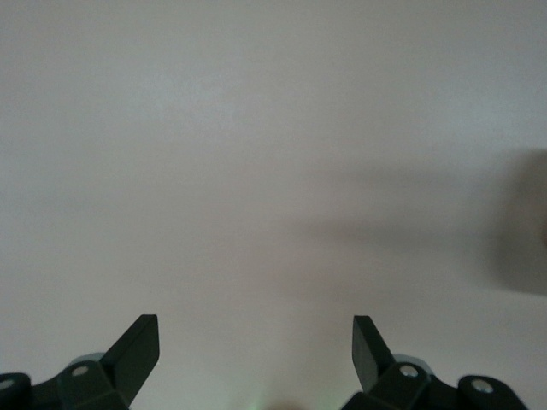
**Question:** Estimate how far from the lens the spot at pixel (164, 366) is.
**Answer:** 68.4 cm

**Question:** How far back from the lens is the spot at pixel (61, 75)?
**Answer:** 56.8 cm

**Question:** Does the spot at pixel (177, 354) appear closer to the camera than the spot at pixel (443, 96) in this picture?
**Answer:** nope

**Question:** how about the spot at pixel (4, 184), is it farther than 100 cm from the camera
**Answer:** nope

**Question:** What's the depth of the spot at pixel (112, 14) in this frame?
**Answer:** 54.1 cm

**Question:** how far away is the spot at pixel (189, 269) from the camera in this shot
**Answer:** 63.1 cm

